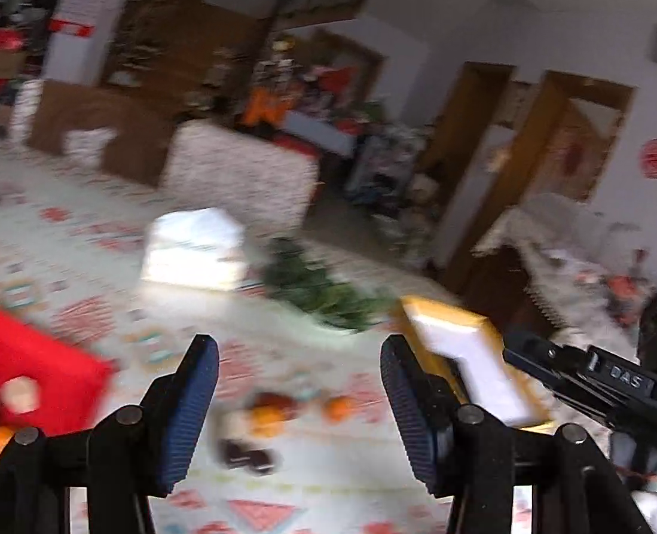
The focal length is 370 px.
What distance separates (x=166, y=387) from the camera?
85 mm

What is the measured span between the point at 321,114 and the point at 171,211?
256.9cm

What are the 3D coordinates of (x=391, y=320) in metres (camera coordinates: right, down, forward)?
(0.119, 0.101, 0.686)

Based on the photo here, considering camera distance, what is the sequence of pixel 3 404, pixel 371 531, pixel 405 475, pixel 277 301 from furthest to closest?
pixel 277 301 > pixel 405 475 > pixel 371 531 > pixel 3 404

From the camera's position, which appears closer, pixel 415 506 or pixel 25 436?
pixel 25 436

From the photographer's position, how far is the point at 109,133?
0.792 meters

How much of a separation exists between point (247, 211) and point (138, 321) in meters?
0.651

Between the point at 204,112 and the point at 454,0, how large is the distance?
3187 millimetres

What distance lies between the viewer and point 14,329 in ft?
0.852

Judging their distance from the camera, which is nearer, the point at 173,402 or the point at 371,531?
the point at 173,402

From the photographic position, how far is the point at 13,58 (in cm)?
149.9

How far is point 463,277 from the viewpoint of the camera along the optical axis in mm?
2883

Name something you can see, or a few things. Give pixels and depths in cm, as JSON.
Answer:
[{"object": "white tissue box", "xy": [195, 250], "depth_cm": 48.7}, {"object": "yellow-rimmed box", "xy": [473, 364], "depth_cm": 66.5}, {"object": "red tray", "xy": [3, 340], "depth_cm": 26.2}]

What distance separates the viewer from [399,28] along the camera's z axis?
4022mm

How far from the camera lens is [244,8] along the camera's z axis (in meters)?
3.593

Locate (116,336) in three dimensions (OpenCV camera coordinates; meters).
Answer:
(-0.239, 0.083, 0.363)

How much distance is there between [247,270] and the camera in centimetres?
61.3

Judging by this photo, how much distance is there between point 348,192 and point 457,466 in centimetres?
424.3
